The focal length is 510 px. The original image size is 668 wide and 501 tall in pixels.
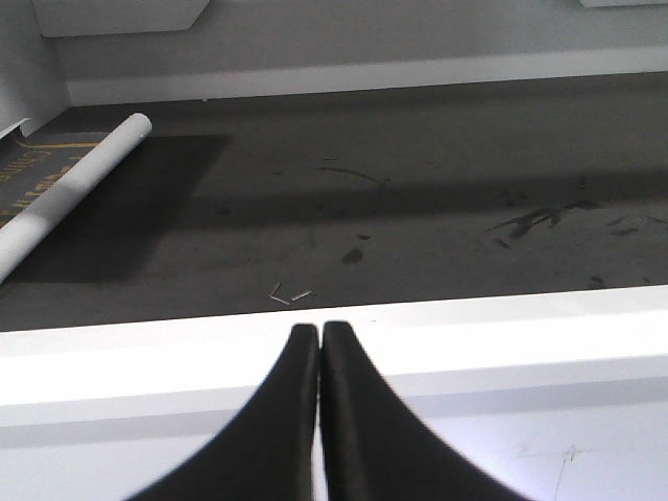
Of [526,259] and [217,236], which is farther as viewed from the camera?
[217,236]

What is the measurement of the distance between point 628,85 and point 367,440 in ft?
3.462

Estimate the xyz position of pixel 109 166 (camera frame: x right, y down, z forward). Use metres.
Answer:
(-0.262, -0.074, 0.628)

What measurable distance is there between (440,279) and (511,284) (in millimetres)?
55

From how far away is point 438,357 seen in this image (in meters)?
0.319

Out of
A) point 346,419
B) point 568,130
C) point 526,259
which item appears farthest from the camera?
point 568,130

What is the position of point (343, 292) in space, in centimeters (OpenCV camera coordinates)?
(1.7, 5.2, 40.5)

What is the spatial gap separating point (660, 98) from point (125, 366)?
910 millimetres

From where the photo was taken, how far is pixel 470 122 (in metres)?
0.780

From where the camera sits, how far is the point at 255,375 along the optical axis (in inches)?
12.31

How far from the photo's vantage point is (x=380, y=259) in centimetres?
44.6

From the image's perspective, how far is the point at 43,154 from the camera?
0.729 m

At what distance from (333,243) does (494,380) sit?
19.9cm

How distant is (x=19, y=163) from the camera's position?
70.3cm

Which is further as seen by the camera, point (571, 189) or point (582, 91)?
point (582, 91)

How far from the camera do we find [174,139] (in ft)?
2.563

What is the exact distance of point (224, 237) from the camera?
19.47 inches

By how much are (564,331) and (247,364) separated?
204 millimetres

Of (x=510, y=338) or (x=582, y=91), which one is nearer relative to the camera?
(x=510, y=338)

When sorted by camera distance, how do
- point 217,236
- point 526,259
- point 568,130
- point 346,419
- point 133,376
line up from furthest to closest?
point 568,130 > point 217,236 > point 526,259 > point 133,376 > point 346,419

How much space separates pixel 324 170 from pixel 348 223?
0.149 m

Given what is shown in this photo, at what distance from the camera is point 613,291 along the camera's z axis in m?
0.359

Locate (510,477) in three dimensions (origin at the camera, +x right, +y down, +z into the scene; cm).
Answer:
(13.6, 18.1, 37.1)
